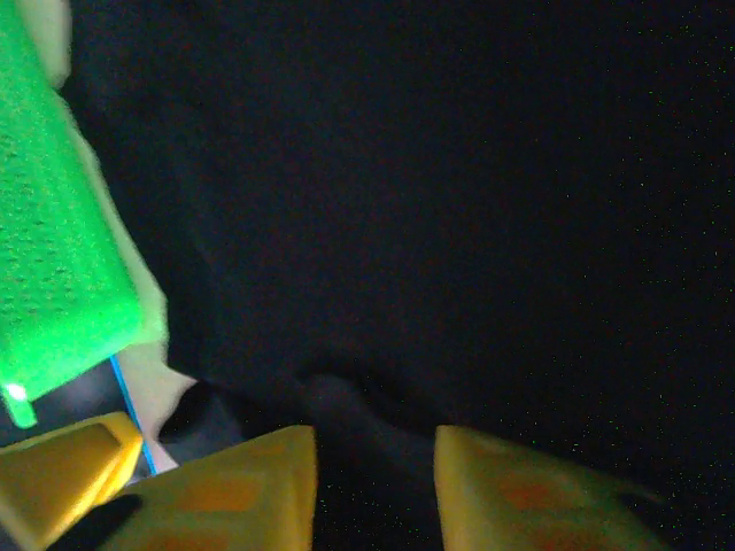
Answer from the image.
**Question:** Determine the distance from point (436, 41) to point (609, 413). In mm, please.
**Answer:** 86 mm

**Question:** In this image, is point (108, 390) over 970 mm away from the camera?
**Answer:** no

**Question:** Distance of point (55, 204) relative to point (108, 390)? In mm, please.
**Answer:** 382 mm

**Question:** What is the depth value of point (55, 204)? In mm, please.
**Answer:** 318 mm

**Question:** Distance between point (271, 152) and point (326, 125) please
In mm, please.
**Answer:** 31 mm

**Question:** Who's closer to the camera, point (609, 413) or point (326, 125)?
**Answer:** point (609, 413)

